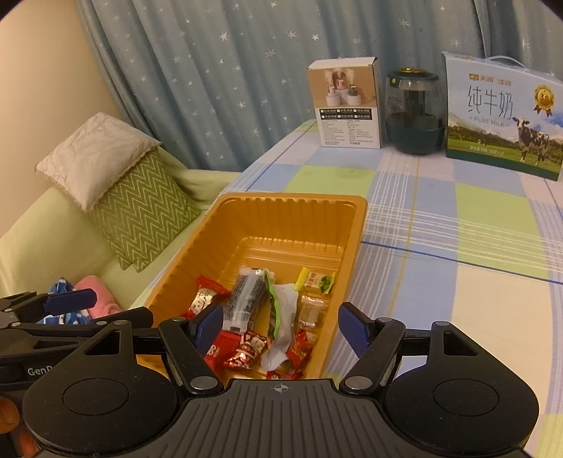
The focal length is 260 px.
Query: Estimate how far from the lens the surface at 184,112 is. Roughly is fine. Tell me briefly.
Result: Estimated at 961 millimetres.
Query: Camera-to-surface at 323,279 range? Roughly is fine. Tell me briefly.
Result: It's about 298 millimetres away.
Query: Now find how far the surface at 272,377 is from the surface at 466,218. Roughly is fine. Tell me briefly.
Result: Roughly 328 millimetres in a straight line.
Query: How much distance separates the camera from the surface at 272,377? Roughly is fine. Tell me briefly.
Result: It's about 228 millimetres away.
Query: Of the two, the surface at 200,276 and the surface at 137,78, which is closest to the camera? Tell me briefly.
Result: Going with the surface at 200,276.
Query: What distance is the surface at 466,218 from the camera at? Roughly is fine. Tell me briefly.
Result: Around 309 millimetres.
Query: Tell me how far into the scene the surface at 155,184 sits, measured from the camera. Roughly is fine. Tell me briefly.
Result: It's roughly 958 millimetres from the lens.
